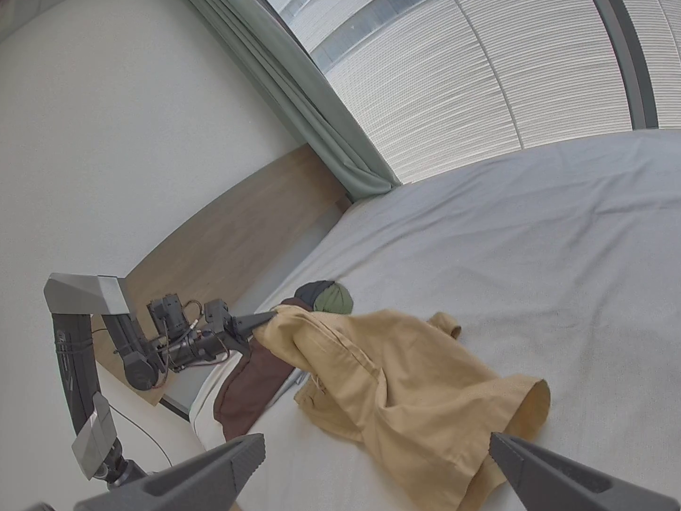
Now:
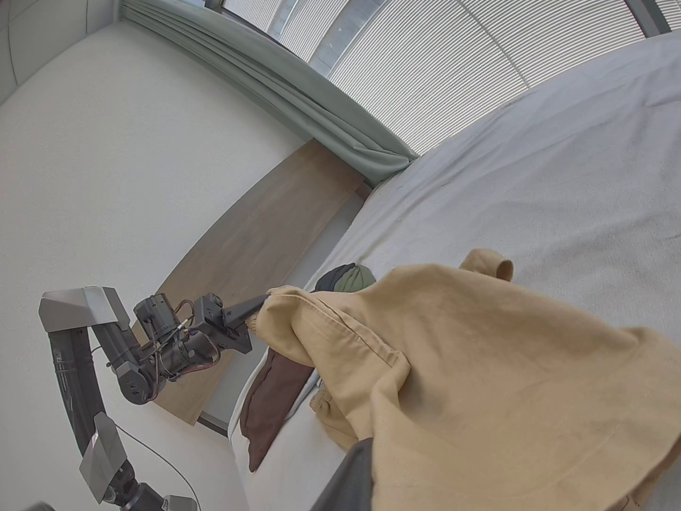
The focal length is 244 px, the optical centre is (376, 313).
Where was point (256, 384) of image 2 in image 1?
[234, 375]
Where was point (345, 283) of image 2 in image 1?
[327, 299]
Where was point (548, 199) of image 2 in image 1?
[495, 276]
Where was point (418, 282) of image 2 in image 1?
[399, 327]
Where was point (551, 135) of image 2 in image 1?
[514, 215]
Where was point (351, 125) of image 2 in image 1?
[346, 142]
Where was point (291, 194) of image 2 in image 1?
[277, 195]
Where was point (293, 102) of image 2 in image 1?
[298, 106]
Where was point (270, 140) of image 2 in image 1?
[267, 136]
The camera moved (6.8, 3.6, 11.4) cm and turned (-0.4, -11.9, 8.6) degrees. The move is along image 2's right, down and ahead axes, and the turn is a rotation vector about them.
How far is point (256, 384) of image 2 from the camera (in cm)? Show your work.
Same point in image 1: (234, 375)
Lens distortion: too large to triangulate
Estimated depth ≈ 56.1 cm
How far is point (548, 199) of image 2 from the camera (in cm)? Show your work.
Same point in image 1: (495, 276)
Lens distortion: too large to triangulate
Estimated depth ≈ 25.9 cm
